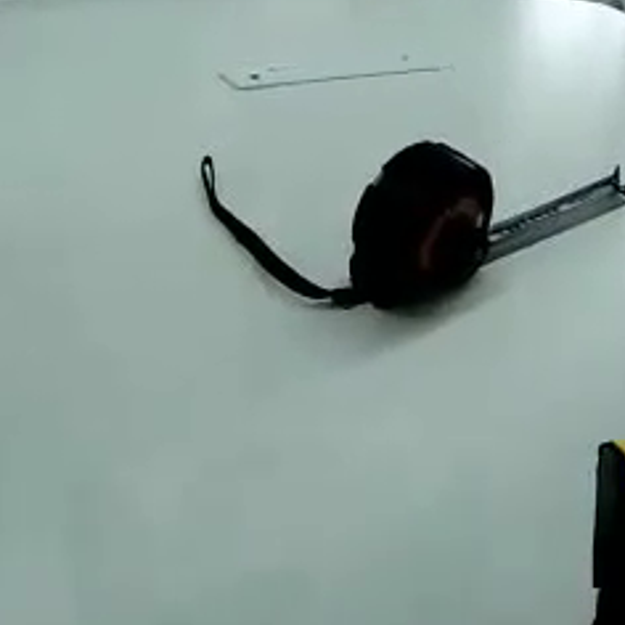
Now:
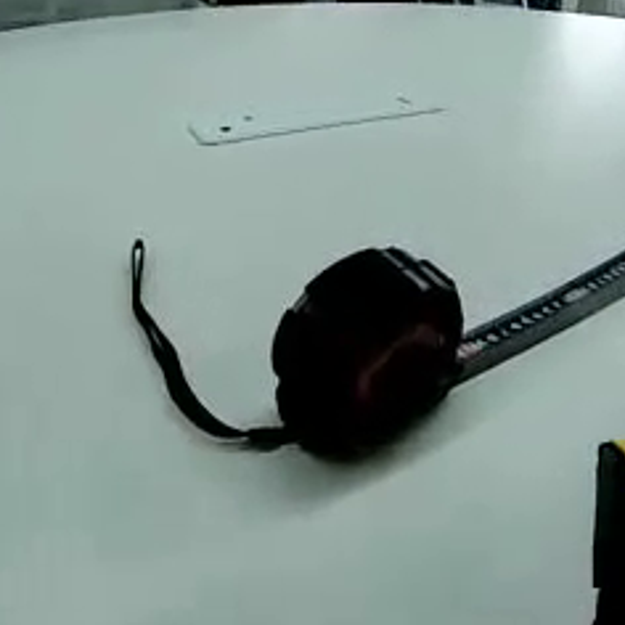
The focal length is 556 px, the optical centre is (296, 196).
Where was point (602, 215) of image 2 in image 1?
[583, 155]
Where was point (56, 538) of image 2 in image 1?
[183, 385]
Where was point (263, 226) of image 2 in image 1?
[305, 151]
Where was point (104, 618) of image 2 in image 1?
[238, 444]
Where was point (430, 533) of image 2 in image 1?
[484, 366]
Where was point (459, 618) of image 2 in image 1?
[519, 427]
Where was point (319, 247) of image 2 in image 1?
[355, 167]
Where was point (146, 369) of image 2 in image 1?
[233, 253]
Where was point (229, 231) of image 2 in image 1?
[277, 154]
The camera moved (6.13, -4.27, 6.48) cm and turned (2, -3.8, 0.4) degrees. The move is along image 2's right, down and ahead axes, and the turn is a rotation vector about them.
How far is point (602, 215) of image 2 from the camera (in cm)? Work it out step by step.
Same point in image 1: (583, 155)
Lens distortion: too large to triangulate
Estimated depth ≈ 44.2 cm
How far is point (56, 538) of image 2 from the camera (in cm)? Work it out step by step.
Same point in image 1: (183, 385)
Lens distortion: too large to triangulate
Estimated depth ≈ 17.9 cm
